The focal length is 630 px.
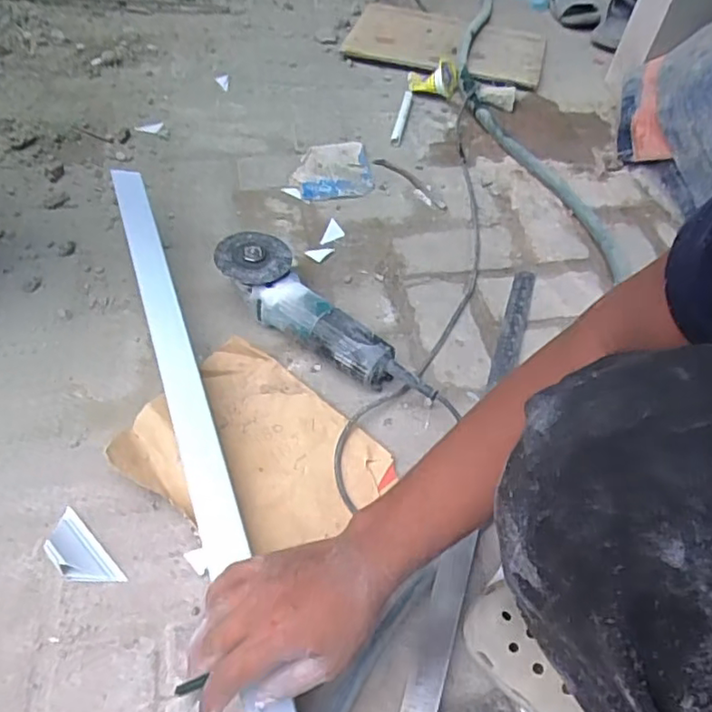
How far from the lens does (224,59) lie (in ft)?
4.15

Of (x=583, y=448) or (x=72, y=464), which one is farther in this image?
(x=72, y=464)

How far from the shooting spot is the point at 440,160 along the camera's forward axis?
3.508 ft

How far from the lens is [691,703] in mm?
215

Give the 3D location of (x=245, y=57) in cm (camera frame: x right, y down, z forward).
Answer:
(-22.3, -60.1, 126.0)

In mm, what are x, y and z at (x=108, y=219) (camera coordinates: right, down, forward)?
(-365, -201, 923)

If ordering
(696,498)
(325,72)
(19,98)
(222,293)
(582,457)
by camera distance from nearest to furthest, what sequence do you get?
(696,498)
(582,457)
(222,293)
(19,98)
(325,72)

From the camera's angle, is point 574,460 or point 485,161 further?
point 485,161

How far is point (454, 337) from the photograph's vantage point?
83.3 centimetres

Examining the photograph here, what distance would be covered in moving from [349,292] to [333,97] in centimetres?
51.2

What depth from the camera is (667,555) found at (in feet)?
0.65

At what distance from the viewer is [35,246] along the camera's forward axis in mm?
892

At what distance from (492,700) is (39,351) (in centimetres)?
65.3

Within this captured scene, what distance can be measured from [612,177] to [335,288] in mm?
559

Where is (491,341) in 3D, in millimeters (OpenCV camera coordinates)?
(180, -19, 834)

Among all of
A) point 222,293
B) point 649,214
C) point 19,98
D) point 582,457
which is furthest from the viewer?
point 19,98

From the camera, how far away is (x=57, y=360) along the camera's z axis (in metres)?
0.78

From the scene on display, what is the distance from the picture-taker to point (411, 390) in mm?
741

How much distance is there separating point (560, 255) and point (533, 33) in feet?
2.44

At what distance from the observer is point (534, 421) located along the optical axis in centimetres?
27.0

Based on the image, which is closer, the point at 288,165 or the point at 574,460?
the point at 574,460

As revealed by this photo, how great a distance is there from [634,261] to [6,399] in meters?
0.88

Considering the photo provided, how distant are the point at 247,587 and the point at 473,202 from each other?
73.1cm
